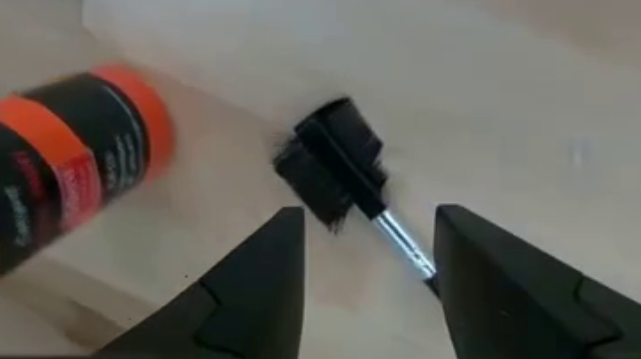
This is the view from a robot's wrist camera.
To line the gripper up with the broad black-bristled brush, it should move 0.4 inches to the left and 0.0 inches up.
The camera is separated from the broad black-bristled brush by 5.7 inches.
